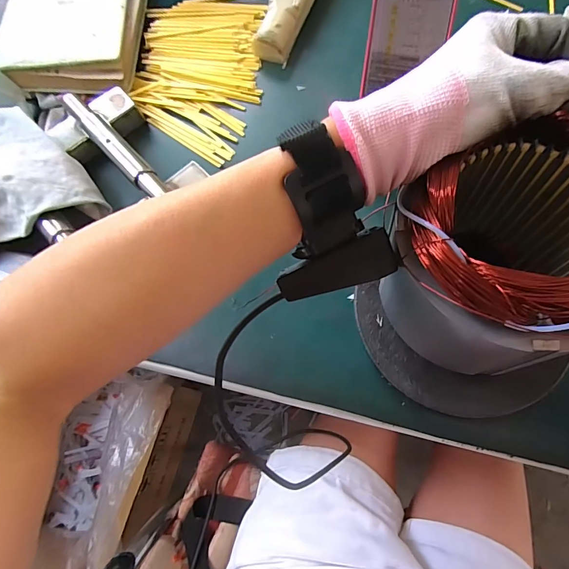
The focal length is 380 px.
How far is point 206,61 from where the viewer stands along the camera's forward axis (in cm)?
48.3

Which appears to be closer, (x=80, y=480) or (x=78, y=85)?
(x=78, y=85)

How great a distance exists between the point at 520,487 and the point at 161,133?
62.6 centimetres

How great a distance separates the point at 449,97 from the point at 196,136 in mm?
329

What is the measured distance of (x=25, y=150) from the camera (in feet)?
1.32

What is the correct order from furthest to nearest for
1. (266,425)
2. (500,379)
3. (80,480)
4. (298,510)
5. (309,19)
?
1. (266,425)
2. (80,480)
3. (309,19)
4. (298,510)
5. (500,379)

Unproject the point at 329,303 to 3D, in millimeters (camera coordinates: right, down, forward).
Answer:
(45, 19, 357)

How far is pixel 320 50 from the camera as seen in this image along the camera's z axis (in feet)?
1.55

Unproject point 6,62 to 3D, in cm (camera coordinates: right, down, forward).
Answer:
(-29.6, -23.8, 46.9)

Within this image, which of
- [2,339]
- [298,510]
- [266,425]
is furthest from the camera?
[266,425]

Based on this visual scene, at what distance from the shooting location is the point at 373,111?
0.18 metres

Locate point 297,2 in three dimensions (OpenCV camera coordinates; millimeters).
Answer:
(20, -328, 467)

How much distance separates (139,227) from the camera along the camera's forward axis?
0.18 meters

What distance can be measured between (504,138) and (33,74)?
49.7cm

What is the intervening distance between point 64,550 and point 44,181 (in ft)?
2.12

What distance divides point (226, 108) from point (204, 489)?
494mm

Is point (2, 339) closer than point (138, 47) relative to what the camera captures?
Yes

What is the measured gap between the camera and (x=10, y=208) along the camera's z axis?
38.6 cm

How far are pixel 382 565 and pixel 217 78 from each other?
1.908ft

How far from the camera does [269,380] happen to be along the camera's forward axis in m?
0.35

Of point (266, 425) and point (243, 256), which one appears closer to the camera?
point (243, 256)

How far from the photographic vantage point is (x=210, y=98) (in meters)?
0.47

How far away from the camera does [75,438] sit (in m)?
0.87
